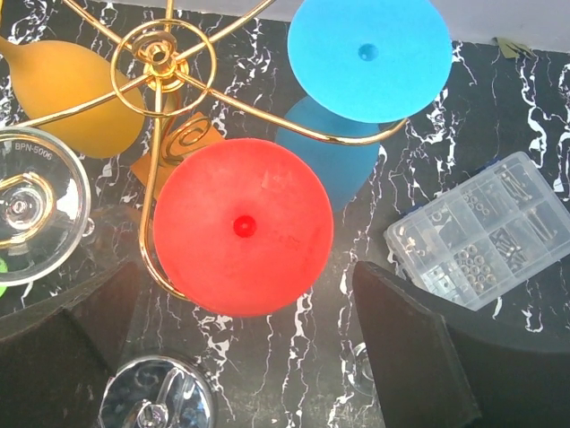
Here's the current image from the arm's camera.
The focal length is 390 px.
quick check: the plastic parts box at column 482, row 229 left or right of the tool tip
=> Right
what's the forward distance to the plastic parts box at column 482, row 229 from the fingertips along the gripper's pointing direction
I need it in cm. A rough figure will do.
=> 21 centimeters
